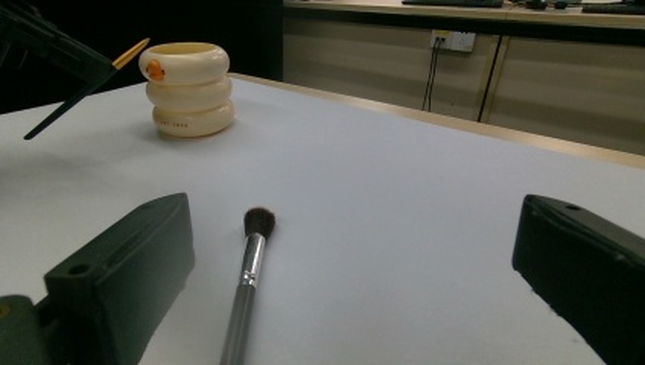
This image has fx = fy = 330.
[INFO] the spot at pixel <327, 76> z distance from camera: 175.6 cm
[INFO] the spot at pixel <196, 137> z distance from camera: 41.2 cm
[INFO] the spot at pixel <607, 347> z distance from camera: 6.4 cm
